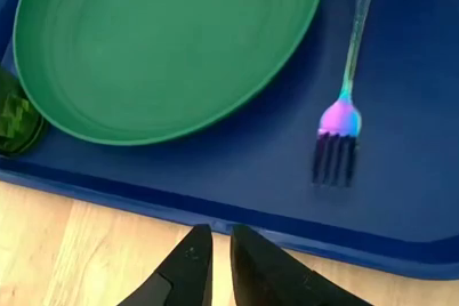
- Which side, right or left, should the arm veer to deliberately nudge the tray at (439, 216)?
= right
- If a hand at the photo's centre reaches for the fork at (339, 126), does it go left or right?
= right
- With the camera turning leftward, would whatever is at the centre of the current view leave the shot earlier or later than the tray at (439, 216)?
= later
